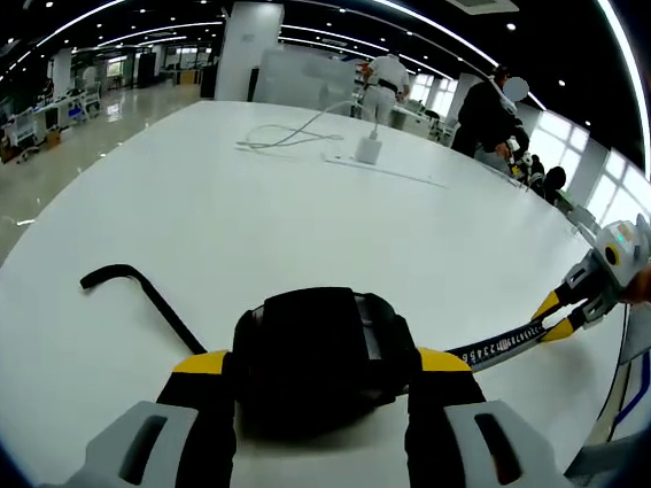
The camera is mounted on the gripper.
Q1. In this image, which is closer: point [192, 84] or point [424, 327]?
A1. That would be point [424, 327].

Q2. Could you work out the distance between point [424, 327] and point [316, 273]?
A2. My estimate is 10.8 cm.

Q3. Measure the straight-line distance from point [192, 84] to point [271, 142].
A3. That's roughly 546.7 cm.

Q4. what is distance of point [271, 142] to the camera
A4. Depth: 46.1 cm.

